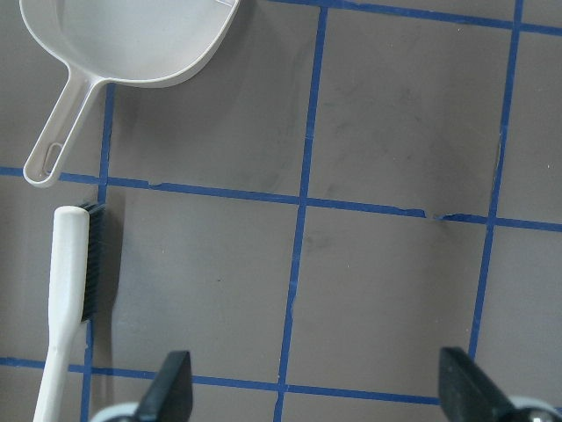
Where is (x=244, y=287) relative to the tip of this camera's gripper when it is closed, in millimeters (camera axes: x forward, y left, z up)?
(347, 63, -39)

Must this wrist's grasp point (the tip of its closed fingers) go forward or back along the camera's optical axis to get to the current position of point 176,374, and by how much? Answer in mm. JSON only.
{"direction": "back", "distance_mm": 34}

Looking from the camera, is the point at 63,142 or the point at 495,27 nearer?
the point at 63,142

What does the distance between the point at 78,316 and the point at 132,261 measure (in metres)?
0.09

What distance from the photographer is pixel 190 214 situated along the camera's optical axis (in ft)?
1.64

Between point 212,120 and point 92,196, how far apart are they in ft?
0.57

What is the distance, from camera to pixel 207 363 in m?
0.51

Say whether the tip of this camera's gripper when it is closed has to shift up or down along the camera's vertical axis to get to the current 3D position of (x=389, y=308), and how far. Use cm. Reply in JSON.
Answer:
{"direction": "down", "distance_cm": 6.6}

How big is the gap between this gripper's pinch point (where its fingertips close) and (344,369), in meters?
0.39

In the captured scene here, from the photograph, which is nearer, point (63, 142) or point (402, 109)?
point (63, 142)

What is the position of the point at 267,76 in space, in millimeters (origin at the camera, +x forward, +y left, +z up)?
(490, 23, 158)

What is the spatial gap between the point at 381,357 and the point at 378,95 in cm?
32.8

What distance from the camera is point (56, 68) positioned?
19.03 inches

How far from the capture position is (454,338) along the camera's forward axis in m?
0.52

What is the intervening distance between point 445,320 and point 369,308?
99 millimetres

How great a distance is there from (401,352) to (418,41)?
0.39 meters

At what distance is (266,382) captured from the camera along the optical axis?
515 mm

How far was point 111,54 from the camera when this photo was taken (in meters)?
0.48

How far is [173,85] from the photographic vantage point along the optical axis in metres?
0.49

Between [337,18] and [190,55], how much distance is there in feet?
0.60

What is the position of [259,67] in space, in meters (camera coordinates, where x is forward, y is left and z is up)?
(0.489, 0.032, 0.170)

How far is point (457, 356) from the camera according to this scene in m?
0.14

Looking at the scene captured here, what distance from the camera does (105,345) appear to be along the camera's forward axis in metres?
0.51

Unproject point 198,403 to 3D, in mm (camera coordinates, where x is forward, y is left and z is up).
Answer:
(514, 111, -248)
